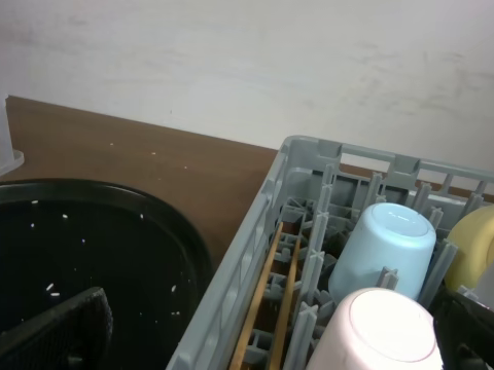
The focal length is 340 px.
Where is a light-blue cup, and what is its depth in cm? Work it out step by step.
Position in the image: (390, 243)
Edges: (346, 246), (425, 272)
Size in the image = sqrt((425 - 346)^2 + (272 - 246)^2) = 83 px
Physical size ≈ 6.1 cm
Depth = focal length * physical size / size in the image = 340 * 6.1 / 83 = 25.0 cm
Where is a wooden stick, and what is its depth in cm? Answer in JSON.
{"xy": [242, 344], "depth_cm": 25.0}
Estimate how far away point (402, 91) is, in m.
0.542
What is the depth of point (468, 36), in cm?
48.7
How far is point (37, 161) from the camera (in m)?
0.492
